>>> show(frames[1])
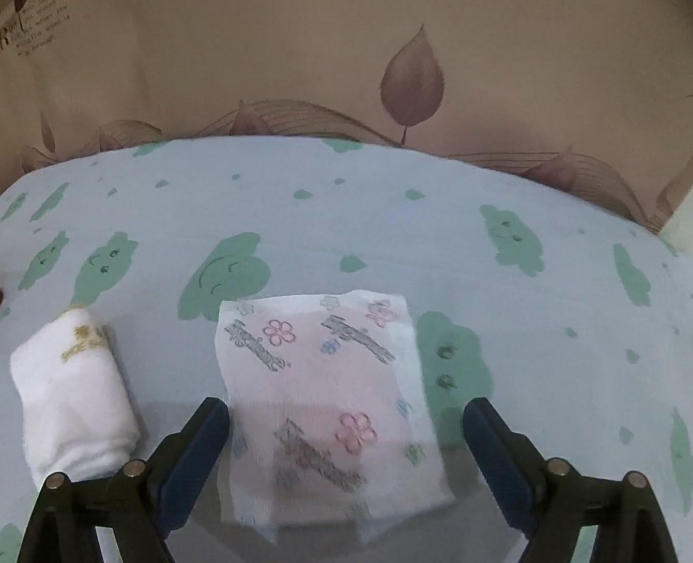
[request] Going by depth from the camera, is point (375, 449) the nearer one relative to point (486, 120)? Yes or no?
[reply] Yes
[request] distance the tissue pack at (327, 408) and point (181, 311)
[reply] 9.3cm or so.
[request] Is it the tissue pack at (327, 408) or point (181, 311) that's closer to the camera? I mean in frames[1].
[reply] The nearer one is the tissue pack at (327, 408).
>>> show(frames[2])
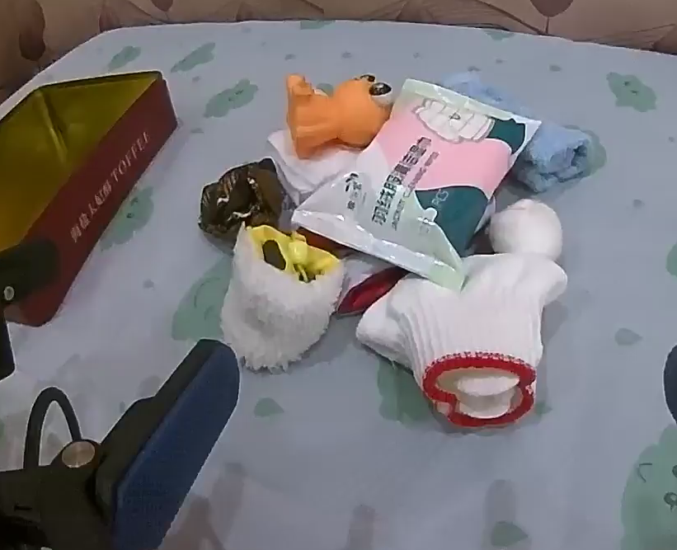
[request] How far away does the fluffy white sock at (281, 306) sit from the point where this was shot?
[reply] 22.6cm from the camera.
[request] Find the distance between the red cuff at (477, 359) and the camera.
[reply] Depth: 18.1cm.
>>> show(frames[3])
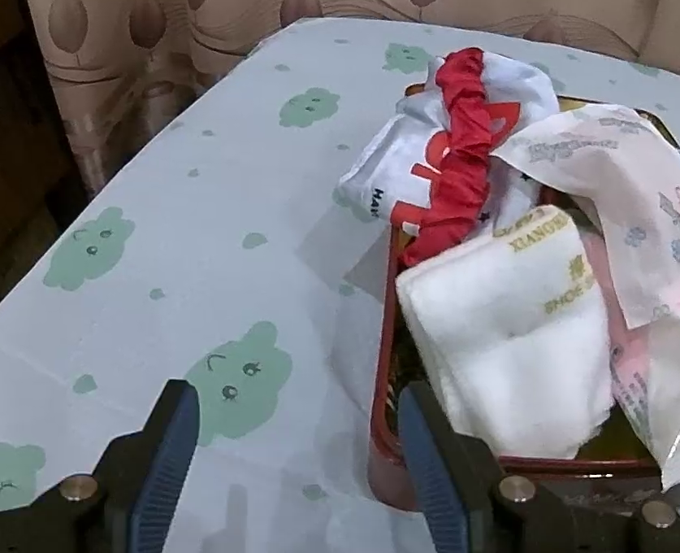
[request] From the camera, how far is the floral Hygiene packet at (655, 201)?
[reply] It's 14.2cm away.
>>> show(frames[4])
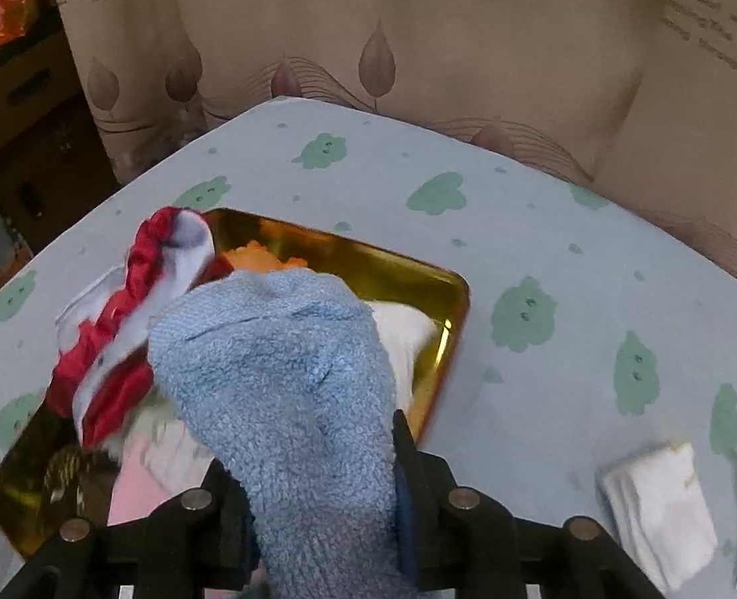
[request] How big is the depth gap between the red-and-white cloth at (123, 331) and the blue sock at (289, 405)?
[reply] Just about 4.9cm.
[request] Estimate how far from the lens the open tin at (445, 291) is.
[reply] About 21.7cm.
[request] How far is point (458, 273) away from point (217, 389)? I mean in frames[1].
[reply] Just about 13.7cm.
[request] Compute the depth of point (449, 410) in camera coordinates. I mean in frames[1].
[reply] I'd estimate 11.9cm.
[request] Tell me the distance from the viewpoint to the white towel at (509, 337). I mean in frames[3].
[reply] Approximately 15.5cm.
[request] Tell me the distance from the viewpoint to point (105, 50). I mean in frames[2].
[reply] That's 60.1cm.
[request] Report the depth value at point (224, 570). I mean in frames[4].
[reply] It's about 6.2cm away.
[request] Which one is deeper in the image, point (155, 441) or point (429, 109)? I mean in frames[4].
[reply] Point (429, 109) lies farther out.
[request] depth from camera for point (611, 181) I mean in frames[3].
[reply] Estimated at 15.0cm.
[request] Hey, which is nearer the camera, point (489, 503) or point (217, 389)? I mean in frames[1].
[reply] That would be point (489, 503).
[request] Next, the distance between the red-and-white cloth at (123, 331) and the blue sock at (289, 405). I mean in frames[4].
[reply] approx 9.6cm
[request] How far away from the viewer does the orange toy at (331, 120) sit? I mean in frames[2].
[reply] 30.8cm or so.
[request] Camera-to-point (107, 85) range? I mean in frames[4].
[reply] About 45.4cm.
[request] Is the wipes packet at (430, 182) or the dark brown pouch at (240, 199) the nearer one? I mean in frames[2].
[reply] The wipes packet, by the look of it.
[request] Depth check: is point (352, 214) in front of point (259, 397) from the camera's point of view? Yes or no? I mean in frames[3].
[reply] No
